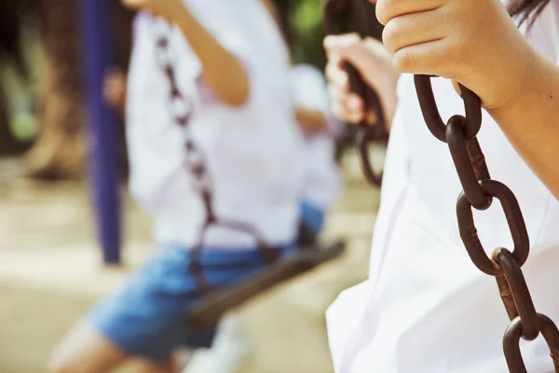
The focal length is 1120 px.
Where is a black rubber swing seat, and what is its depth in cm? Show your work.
Location: (258, 283)
Opposite edges: (187, 321), (344, 242)
Span in the image = √((344 − 187)² + (321 − 242)²) = 176 px
Real span ≈ 31.0 cm
Depth = focal length × real span ÷ span in the image = 1120 × 31.0 ÷ 176 = 197.3 cm
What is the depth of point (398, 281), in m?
1.29
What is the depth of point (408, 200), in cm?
130.2
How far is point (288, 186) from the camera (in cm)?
222.1
